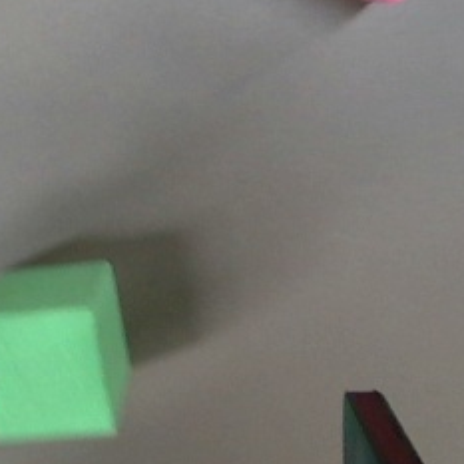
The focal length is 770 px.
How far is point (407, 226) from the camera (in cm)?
37.6
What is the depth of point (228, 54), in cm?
37.0
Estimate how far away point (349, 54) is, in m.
0.365
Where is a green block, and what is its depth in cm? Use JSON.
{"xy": [48, 349], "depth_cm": 34.0}
